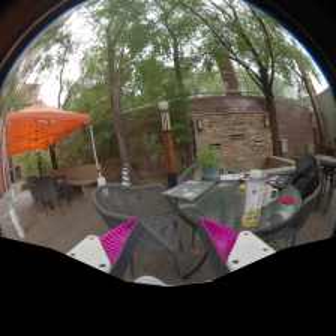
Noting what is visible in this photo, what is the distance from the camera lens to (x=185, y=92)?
291.1cm

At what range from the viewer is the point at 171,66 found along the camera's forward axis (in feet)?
9.73

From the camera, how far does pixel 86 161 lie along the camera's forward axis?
3.34m

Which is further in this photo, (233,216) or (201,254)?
(201,254)

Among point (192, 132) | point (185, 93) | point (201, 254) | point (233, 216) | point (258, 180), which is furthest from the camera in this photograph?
point (192, 132)

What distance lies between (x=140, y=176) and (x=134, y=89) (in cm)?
252.8

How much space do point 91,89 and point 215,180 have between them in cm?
432.7

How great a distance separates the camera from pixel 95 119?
311.3cm

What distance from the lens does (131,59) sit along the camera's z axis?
294.9cm

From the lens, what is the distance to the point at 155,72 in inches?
117.60

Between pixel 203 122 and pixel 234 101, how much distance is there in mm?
1211

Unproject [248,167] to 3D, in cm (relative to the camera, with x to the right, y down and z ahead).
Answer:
(232.9, 0.0, 333.6)

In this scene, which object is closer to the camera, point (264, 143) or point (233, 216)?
point (233, 216)

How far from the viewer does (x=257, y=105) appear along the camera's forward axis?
9.630 ft

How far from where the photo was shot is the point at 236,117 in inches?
124.93

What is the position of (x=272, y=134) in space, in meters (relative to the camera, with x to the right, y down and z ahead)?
(3.158, -1.007, 2.939)

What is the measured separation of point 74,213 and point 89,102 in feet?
10.33

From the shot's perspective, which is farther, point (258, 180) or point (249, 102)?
point (249, 102)

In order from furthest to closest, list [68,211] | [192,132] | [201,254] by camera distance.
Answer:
[192,132]
[68,211]
[201,254]

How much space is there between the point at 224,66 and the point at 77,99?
192.82 inches

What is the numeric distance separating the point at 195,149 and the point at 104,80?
346.6cm

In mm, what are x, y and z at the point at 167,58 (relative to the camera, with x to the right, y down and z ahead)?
(-46, -3333, 2914)

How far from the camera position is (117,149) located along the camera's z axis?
133.33 inches
